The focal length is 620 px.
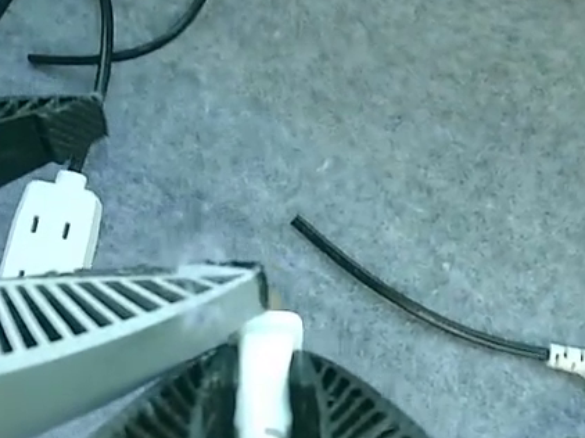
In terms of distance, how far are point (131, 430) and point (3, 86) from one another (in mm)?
228

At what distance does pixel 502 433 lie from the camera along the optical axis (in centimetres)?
25.8

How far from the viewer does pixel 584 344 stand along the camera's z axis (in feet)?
0.89

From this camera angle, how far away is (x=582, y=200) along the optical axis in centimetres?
29.2

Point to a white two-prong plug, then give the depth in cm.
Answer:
(264, 427), 11.3 cm

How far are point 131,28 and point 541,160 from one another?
0.20 m

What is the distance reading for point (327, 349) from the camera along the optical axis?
26.0cm

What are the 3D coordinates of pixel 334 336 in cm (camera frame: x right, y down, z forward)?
(1.8, 5.0, 26.2)

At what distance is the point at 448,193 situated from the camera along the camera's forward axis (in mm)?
286

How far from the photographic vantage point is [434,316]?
0.26m

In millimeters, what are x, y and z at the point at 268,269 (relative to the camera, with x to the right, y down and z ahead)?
(-10, 22, 267)

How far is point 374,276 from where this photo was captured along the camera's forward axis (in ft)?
0.88

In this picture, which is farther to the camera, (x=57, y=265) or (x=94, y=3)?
(x=94, y=3)

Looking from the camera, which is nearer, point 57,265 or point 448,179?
point 57,265

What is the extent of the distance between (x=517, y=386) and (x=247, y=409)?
18.5 centimetres

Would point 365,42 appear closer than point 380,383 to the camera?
No

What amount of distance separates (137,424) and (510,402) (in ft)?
0.68

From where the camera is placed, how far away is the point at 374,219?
0.912 feet
